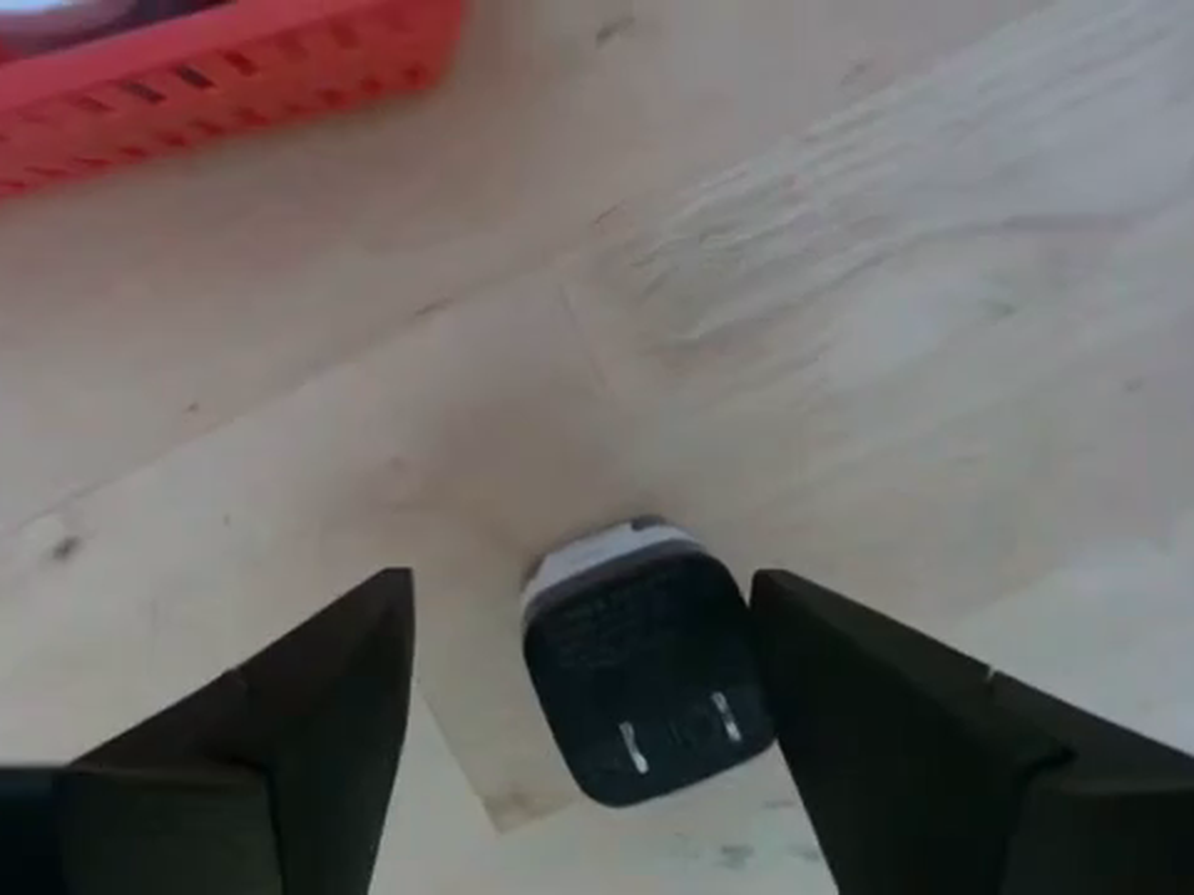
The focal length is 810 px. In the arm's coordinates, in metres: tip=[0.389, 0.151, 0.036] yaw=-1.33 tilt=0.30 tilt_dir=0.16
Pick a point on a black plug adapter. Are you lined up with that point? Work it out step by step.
Black plug adapter: pixel (638, 667)
Where the gripper would land: (578, 590)
Gap right in the image ≈ 0.008 m
Gap up in the image ≈ -0.009 m
Image right, in the arm's axes = (cos(yaw), sin(yaw)) = (cos(-1.33), sin(-1.33)) = (0.238, -0.971)
Image up, in the arm's axes = (-sin(yaw), cos(yaw)) = (0.971, 0.238)
Move = gap right × image right + gap up × image up = 0.008 × (0.238, -0.971) + (-0.009) × (0.971, 0.238) = (-0.007, -0.010) m
New position = tip + move = (0.389, 0.151) + (-0.007, -0.010) = (0.382, 0.141) m
Distance to move = √((-0.007)² + (-0.010)²) = 0.012 m
Lined up (within 0.02 m)? 0.012 < 0.02, so yes
